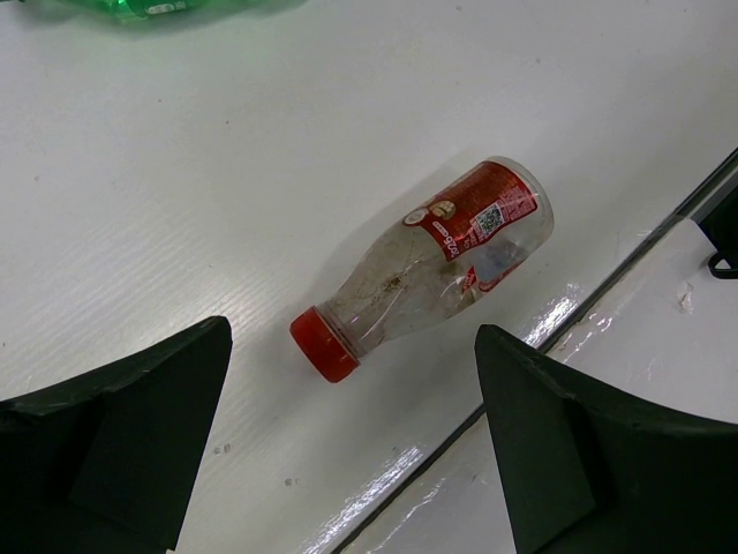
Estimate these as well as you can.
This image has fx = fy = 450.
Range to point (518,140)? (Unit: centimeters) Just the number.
28.9
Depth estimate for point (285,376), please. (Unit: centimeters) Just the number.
25.3
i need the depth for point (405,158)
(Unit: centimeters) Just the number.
27.6
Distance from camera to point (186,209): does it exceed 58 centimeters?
no
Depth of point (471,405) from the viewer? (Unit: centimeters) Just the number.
26.7
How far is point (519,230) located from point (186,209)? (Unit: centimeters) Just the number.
18.2
